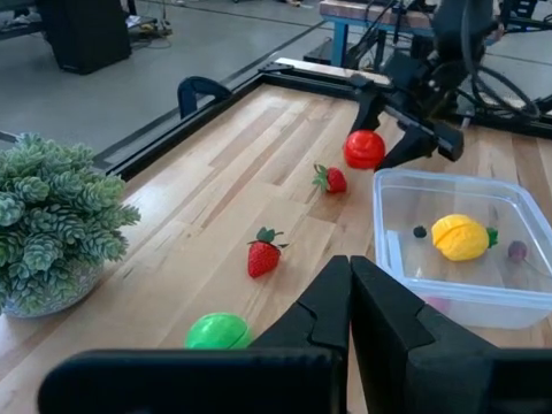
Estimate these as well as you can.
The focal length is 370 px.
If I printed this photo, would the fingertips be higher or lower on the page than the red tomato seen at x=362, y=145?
lower
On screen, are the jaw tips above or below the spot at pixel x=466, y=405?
above
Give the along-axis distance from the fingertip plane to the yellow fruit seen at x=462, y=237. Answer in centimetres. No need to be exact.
25
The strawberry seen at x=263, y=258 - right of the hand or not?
no
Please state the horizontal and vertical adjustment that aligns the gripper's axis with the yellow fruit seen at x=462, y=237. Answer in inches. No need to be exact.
right 5, then down 4
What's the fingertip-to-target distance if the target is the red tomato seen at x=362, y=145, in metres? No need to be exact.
0.37
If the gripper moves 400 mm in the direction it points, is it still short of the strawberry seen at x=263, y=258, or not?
no
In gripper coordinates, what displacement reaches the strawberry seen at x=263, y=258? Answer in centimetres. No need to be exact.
left 7, then down 11, then forward 23
